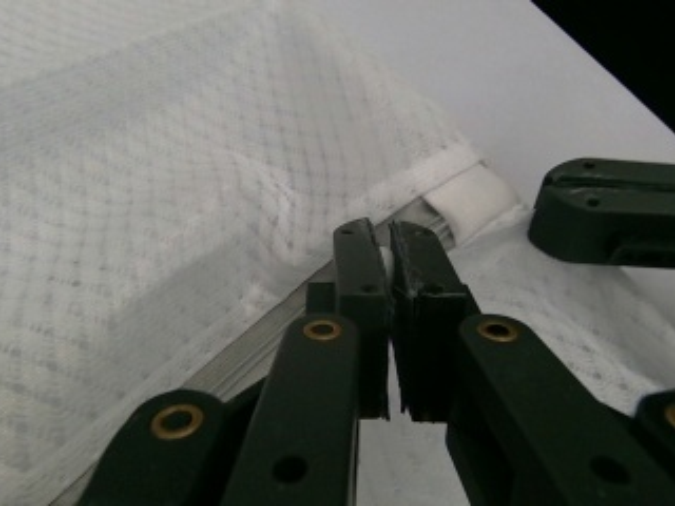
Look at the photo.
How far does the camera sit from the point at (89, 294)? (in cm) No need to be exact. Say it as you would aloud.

Ten centimetres.

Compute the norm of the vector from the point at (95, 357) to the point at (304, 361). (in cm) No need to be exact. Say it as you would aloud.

Six centimetres.

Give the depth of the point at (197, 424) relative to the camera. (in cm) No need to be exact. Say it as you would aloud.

Six centimetres.

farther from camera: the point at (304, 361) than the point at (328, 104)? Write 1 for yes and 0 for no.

0

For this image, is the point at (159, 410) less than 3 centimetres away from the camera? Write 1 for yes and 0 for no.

0

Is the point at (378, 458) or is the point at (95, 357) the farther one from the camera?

The point at (378, 458).

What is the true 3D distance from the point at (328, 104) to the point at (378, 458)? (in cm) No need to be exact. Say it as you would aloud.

Twelve centimetres.

